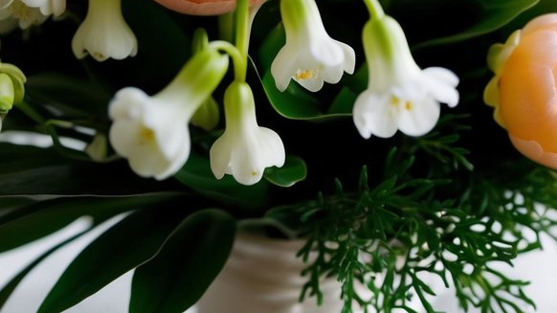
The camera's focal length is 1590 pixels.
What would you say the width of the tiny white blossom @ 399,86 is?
Probably around 0.028 metres.
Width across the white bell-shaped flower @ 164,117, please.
Maybe 0.019 metres.
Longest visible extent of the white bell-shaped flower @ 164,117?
It measures roughly 0.031 metres.
